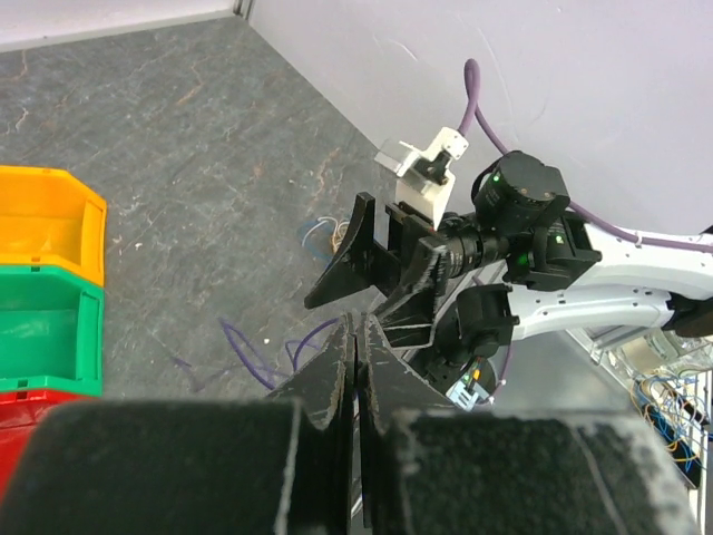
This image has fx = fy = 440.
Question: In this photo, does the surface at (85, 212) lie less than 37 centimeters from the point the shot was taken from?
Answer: no

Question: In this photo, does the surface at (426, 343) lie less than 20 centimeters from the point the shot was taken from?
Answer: no

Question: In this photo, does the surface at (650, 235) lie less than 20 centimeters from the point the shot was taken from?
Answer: no

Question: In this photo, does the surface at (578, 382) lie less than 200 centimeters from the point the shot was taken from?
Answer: yes

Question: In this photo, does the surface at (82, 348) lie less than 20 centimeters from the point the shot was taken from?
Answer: no

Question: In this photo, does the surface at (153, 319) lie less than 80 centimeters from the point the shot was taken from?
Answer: yes

